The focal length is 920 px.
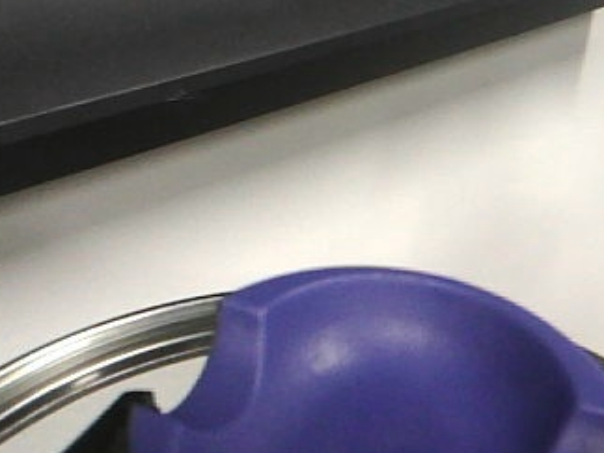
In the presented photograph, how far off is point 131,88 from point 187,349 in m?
0.113

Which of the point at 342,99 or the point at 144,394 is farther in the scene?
the point at 342,99

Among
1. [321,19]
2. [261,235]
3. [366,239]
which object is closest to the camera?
[321,19]

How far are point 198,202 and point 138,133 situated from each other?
0.310ft

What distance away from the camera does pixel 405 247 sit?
0.450 metres

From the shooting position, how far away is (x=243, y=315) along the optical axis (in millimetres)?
120

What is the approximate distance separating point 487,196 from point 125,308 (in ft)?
0.678

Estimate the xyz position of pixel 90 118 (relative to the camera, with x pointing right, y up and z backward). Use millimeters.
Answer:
(-59, 31, -266)

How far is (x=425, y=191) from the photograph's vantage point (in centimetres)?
45.0

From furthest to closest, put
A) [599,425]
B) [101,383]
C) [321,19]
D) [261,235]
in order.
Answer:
[261,235]
[321,19]
[101,383]
[599,425]

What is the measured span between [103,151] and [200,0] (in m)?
0.060

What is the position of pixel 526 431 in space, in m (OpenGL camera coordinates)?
(0.028, -0.025, -0.111)

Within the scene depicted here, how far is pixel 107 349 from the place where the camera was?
182 millimetres

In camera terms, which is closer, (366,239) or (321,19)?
(321,19)

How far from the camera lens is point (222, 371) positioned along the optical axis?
0.114 meters

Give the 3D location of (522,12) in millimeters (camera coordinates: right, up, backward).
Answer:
(91, 88, -369)

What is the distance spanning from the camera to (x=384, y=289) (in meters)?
0.127

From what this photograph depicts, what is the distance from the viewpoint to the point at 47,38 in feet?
0.884

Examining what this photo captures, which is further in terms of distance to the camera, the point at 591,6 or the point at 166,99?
the point at 591,6

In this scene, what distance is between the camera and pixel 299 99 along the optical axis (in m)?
0.316

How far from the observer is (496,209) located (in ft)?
1.597

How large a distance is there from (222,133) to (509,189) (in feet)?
0.611
